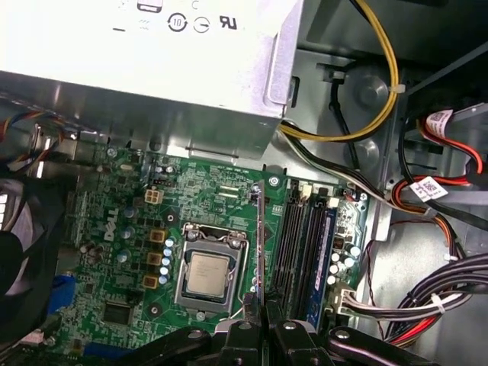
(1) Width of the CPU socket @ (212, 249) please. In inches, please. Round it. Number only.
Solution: 2
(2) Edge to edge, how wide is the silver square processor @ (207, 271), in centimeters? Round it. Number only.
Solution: 3
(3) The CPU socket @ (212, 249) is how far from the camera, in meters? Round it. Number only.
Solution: 0.24
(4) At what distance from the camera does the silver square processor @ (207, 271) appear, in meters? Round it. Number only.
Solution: 0.24
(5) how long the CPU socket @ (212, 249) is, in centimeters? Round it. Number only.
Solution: 7
